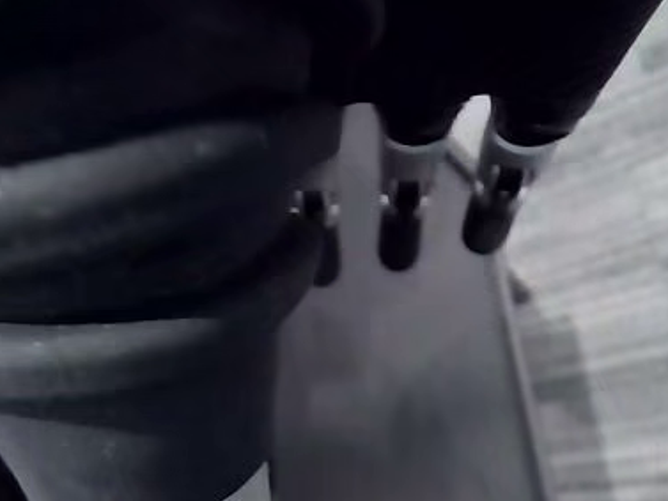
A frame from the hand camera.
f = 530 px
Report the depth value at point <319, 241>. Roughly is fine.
3 inches.
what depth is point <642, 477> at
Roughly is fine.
21 inches.
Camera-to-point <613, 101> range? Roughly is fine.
25 inches.
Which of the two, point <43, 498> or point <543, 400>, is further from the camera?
Point <543, 400>.
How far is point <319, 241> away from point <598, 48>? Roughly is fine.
2 inches.
